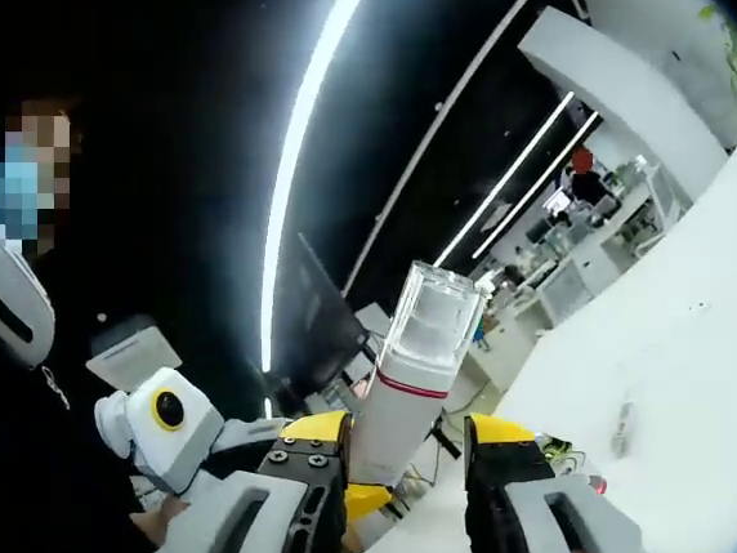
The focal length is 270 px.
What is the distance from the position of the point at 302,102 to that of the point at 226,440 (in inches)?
71.45

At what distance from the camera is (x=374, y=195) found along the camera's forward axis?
319.7 cm

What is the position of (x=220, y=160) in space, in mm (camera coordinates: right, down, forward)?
(-1161, -899, 1749)

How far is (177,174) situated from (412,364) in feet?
7.405

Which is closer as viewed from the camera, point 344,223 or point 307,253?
point 307,253

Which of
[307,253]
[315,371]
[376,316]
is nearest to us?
[307,253]

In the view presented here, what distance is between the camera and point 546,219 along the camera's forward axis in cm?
435.0

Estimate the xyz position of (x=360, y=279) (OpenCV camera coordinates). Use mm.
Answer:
(-141, 44, 4609)

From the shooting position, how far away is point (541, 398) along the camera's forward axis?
22.24 inches

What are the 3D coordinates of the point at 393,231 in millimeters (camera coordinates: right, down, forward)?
(371, -677, 4034)

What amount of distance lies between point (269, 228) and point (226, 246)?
0.561 meters

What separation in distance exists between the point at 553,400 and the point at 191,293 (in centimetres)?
300.9

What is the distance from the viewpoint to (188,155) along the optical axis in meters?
1.544

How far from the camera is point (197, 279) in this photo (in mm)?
2367

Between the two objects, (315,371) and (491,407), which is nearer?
(315,371)

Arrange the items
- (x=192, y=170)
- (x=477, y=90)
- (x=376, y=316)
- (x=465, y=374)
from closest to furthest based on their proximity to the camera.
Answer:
(x=192, y=170) → (x=477, y=90) → (x=465, y=374) → (x=376, y=316)

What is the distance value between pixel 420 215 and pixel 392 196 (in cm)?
91.3

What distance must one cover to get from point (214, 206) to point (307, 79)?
1.288 meters

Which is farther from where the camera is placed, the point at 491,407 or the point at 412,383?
the point at 491,407

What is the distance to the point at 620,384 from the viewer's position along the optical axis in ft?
1.026

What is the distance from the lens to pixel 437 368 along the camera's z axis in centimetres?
8.7

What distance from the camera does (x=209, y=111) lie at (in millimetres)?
1406

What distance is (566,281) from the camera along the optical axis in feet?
5.059
